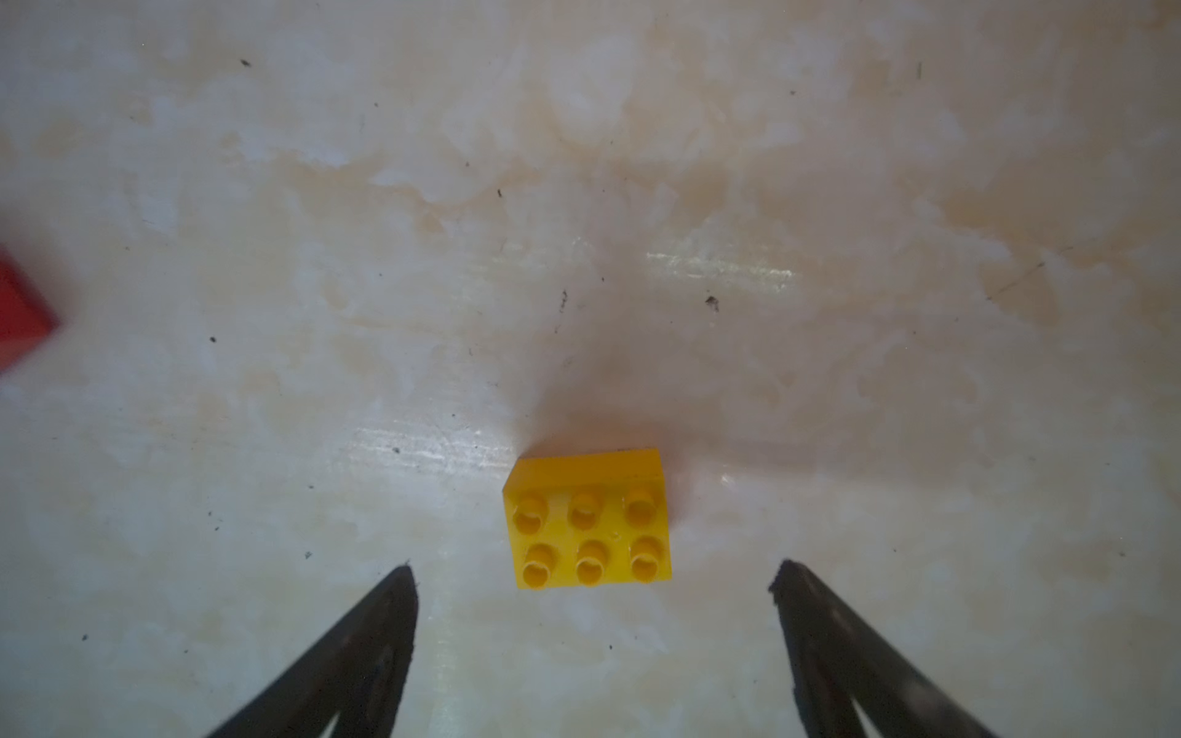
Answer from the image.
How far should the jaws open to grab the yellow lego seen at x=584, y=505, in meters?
0.046 meters
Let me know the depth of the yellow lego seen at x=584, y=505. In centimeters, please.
11.7 centimeters
